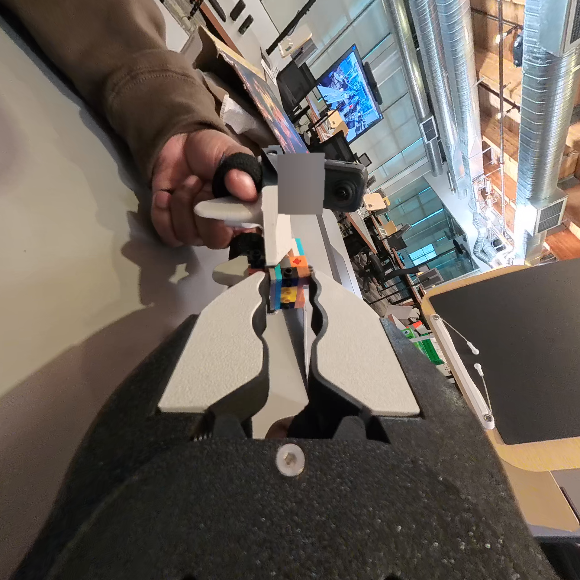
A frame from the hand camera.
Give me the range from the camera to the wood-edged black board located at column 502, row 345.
45.5 cm
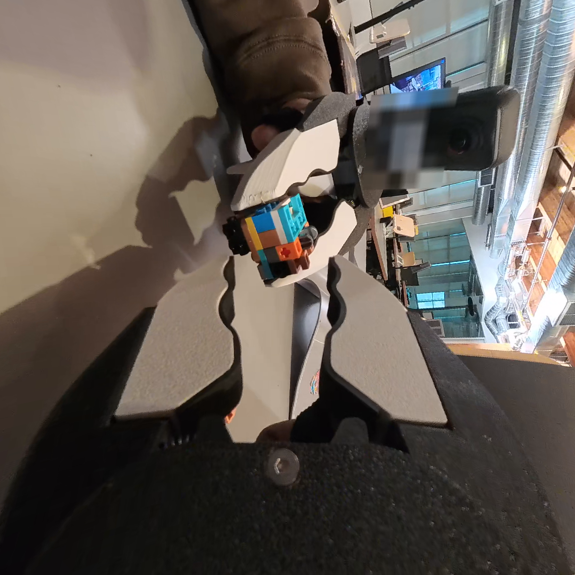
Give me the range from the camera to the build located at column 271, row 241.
13.0 cm
